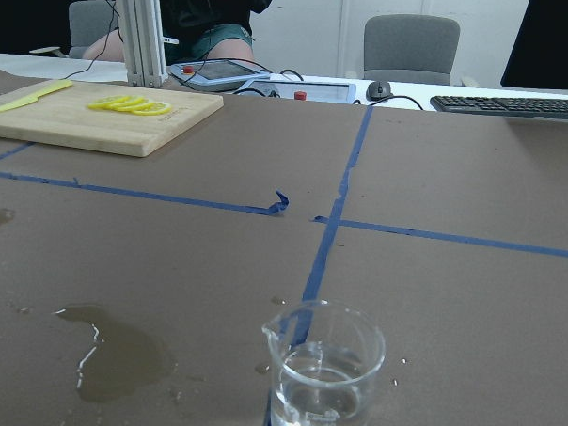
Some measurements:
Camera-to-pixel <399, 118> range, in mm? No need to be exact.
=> 674 mm
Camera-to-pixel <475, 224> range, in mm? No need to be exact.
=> 396 mm
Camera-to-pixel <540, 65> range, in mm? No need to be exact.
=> 708 mm
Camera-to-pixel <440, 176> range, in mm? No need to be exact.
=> 487 mm
